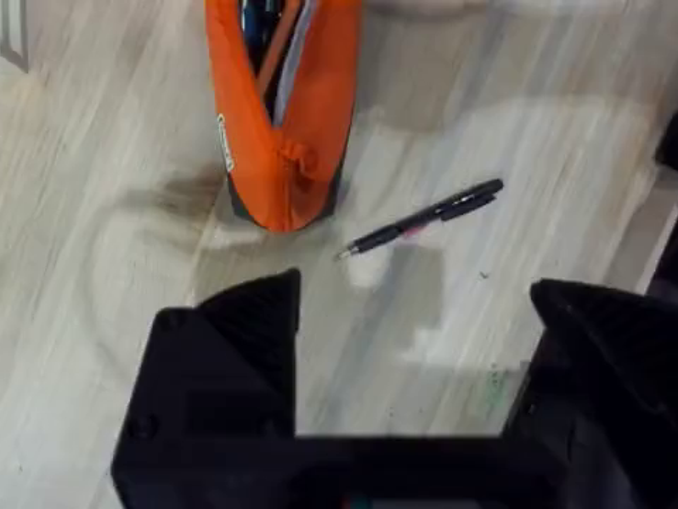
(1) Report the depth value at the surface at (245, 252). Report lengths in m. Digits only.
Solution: 0.394
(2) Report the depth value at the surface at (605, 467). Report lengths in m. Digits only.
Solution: 0.420
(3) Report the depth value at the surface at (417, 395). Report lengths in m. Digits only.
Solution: 0.423
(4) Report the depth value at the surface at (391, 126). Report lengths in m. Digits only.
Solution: 0.411
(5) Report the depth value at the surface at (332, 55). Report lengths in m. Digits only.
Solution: 0.340
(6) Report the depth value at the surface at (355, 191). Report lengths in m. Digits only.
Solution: 0.407
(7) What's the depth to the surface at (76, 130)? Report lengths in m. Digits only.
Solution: 0.369
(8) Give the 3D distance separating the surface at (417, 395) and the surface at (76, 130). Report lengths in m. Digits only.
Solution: 0.334
